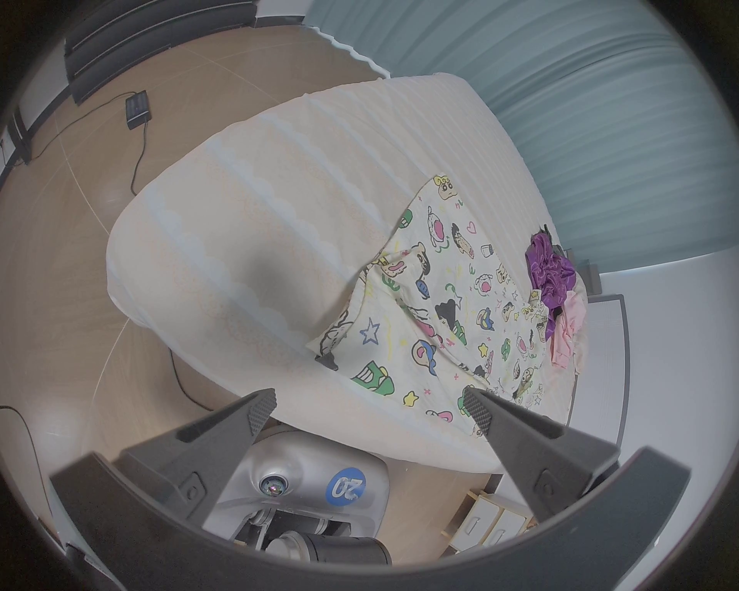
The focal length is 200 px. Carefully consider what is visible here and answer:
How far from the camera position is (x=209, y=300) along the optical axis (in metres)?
0.12

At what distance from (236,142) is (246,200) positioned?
7.4 centimetres

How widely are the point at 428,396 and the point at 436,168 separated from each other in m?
0.35

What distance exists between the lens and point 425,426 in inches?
8.17

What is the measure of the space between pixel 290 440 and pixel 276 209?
390 mm

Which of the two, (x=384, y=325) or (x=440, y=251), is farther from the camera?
(x=440, y=251)

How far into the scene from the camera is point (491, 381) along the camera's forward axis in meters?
0.28

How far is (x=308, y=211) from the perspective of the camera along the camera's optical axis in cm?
17.5

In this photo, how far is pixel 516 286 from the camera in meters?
0.41

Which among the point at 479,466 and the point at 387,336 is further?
the point at 479,466

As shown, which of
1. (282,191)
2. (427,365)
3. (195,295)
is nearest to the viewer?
(195,295)

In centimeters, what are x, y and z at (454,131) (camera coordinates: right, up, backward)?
(21.4, 40.7, -38.5)

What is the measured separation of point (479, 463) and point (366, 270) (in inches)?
16.71

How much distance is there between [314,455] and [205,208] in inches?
16.36

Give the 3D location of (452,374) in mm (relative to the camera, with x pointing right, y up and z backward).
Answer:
(104, -97, -226)

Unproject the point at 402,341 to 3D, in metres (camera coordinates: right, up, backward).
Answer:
(0.032, -0.044, -0.186)

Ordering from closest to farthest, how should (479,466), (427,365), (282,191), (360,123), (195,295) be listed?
1. (195,295)
2. (282,191)
3. (427,365)
4. (360,123)
5. (479,466)

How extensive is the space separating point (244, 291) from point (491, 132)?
99.5 cm

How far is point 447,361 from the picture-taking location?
221 mm

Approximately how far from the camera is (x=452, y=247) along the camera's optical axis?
0.898 ft

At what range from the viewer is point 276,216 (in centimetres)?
15.8

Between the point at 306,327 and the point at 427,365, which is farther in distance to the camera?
the point at 427,365

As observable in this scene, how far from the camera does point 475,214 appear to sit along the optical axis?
0.34 meters
